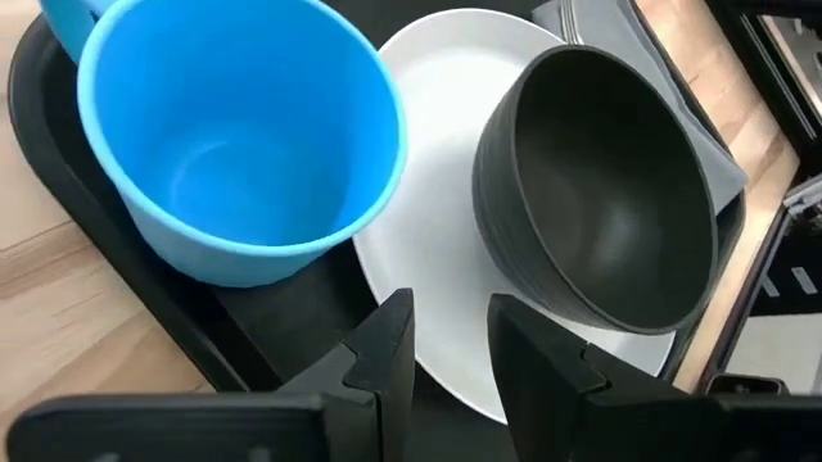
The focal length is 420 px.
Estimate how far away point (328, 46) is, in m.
0.144
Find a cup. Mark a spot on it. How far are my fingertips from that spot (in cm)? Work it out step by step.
Where the fingertips would meet: pixel (453, 307), depth ≈ 11.0 cm
Cup: pixel (238, 141), depth ≈ 18.5 cm
Ahead = object depth − fingertip depth = 18.5 − 11.0 = 7.5 cm
Right of the fingertips ≈ -8.9 cm
Down from the fingertips ≈ -6.1 cm
Total distance = √(ahead² + right² + down²) = √(7.5² + (-8.9)² + (-6.1)²) = 13.1 cm
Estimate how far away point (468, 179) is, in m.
0.252
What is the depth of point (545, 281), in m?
0.176
